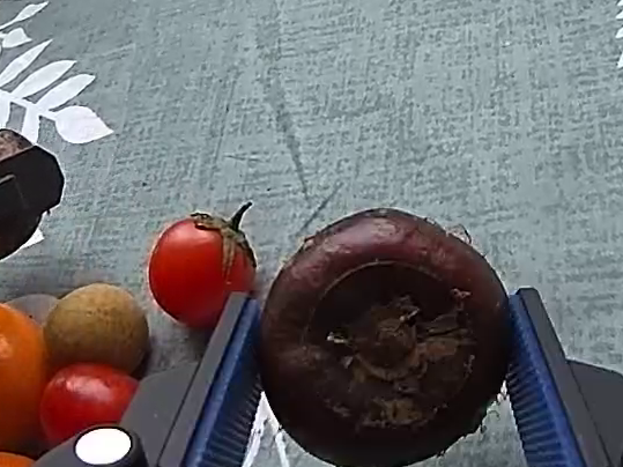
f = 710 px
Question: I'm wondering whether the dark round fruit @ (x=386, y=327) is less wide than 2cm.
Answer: No

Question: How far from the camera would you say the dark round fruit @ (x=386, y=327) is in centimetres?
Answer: 11

